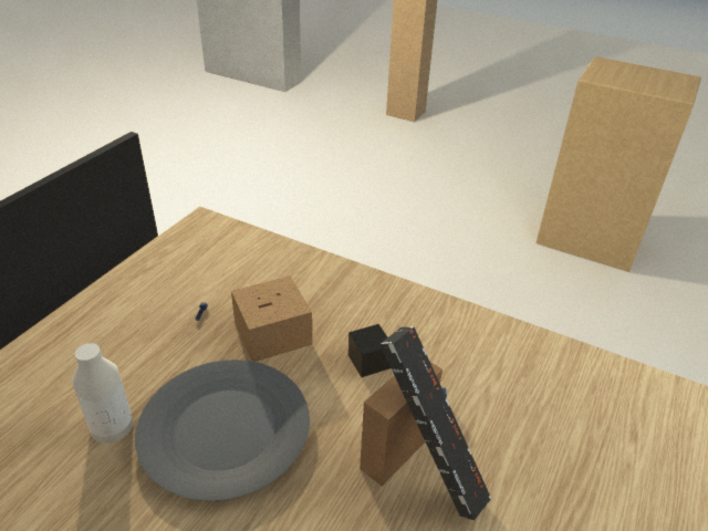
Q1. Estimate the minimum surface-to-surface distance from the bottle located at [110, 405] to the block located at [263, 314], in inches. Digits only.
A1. 7.6

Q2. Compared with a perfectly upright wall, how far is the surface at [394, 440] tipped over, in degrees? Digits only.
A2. 0

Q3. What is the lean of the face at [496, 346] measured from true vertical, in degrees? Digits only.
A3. 90

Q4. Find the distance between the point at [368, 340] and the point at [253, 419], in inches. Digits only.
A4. 8.2

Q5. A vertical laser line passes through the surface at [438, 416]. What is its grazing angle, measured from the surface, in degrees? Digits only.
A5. 36

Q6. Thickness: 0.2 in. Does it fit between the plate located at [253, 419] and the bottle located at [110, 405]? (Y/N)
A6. Y.

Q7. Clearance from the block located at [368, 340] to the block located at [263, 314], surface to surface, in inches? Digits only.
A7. 2.5

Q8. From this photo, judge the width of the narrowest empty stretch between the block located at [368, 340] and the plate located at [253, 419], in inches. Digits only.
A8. 3.9

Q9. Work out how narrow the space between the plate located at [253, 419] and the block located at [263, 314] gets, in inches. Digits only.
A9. 0.5

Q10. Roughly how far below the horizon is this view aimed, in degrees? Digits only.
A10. 38

